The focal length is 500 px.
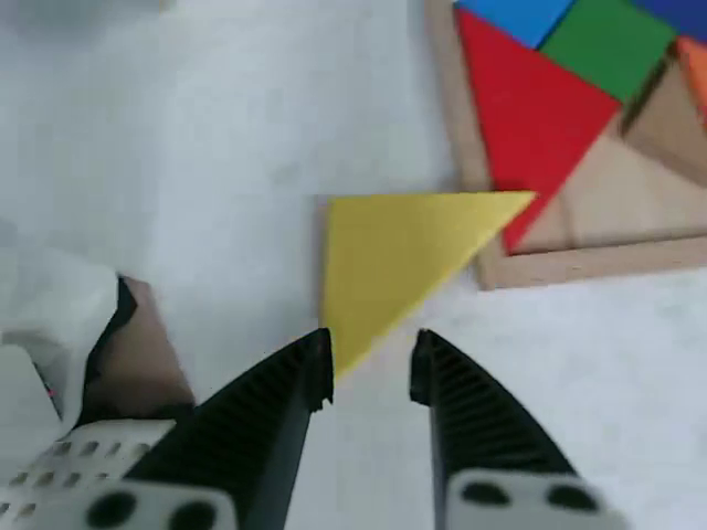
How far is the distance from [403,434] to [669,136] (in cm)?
14.1

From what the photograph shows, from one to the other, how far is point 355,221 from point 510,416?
0.318 ft

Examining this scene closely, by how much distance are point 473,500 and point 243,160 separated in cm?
15.6

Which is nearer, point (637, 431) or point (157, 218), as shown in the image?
point (637, 431)

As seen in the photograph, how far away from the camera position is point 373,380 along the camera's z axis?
0.176 meters

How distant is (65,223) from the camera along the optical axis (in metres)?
0.196

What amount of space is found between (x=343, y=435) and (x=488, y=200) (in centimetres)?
9.6

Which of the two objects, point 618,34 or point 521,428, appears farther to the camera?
point 618,34

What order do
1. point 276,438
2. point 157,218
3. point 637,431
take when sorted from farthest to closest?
point 157,218, point 637,431, point 276,438

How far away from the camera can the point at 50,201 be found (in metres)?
0.198

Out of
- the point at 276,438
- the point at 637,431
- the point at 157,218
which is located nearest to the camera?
the point at 276,438

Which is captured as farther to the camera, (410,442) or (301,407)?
(410,442)

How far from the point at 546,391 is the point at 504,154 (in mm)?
85

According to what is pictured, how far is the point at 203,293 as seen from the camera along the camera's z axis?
186 mm

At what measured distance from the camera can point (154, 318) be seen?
187 millimetres

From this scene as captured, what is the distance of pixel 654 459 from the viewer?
16.5 centimetres

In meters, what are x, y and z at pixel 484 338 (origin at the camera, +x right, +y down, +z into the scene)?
(0.042, 0.026, 0.174)

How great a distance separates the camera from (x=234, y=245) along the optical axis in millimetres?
188

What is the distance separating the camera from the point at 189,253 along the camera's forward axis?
0.622ft

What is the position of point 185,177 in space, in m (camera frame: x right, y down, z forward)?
(-0.070, -0.034, 0.195)

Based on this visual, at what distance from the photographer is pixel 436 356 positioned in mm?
121

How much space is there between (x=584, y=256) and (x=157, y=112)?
172mm

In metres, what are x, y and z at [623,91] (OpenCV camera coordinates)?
(0.092, -0.062, 0.178)
